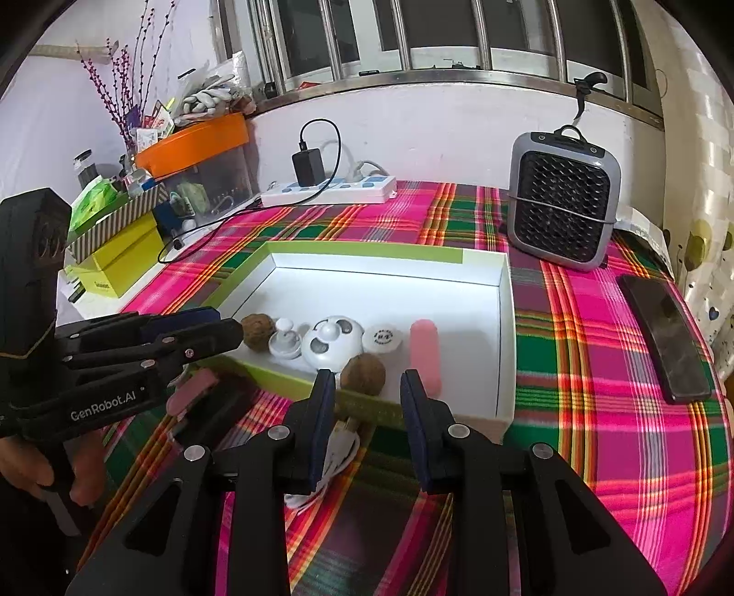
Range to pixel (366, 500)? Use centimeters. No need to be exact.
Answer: Pixel (366, 500) sits about 13 centimeters away.
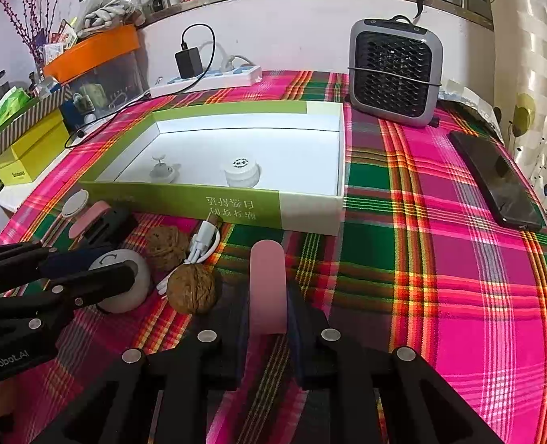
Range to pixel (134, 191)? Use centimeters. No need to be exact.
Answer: Pixel (134, 191) sits about 17 centimeters away.
